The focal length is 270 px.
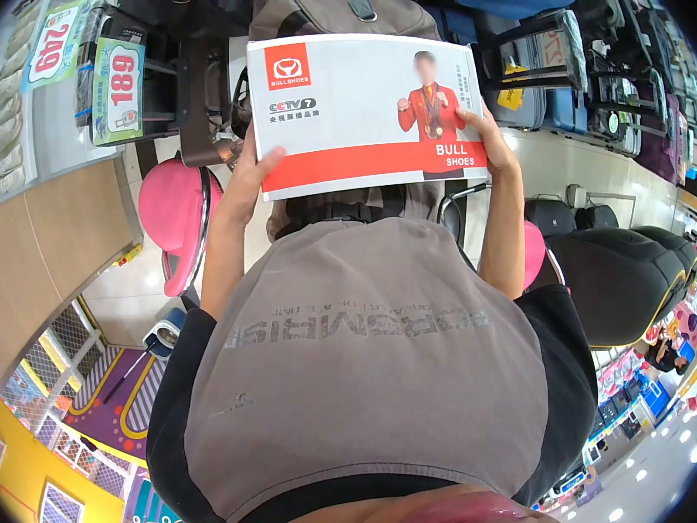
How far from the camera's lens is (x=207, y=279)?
0.333 meters

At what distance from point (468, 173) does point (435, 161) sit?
0.203 ft

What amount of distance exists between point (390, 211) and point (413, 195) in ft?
0.254

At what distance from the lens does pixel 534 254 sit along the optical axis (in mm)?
1063

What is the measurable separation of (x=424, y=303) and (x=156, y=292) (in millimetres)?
2450

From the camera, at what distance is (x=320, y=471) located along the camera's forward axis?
0.387 feet

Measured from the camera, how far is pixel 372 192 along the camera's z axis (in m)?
0.393

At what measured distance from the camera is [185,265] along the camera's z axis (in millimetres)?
650

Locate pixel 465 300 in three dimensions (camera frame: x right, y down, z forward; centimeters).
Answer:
(10.5, 3.5, 22.4)

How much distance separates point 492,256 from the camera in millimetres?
390

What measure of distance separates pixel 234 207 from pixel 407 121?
0.248 metres

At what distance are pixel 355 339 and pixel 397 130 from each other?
26.7 centimetres

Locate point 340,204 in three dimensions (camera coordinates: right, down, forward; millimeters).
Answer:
(-11, -79, 367)

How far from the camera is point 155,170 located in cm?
74.9

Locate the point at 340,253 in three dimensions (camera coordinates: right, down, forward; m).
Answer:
(-0.008, -0.008, 0.280)

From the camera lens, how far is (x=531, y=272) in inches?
43.73

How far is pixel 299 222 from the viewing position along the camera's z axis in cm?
37.5
